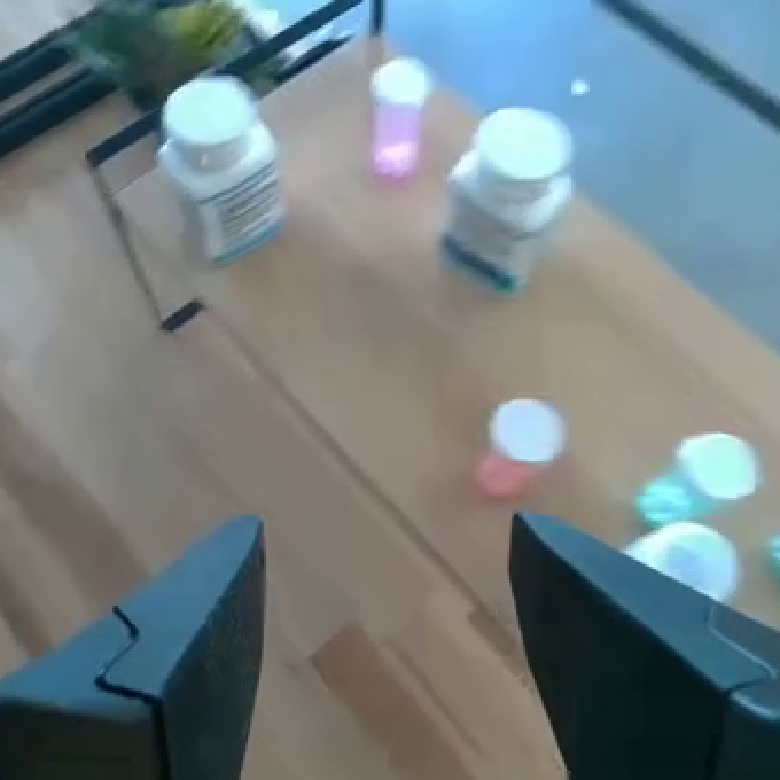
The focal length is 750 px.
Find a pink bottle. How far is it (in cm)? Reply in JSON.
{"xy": [398, 115], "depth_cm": 36.7}
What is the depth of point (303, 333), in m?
0.38
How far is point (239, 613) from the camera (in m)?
0.08
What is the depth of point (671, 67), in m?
1.79
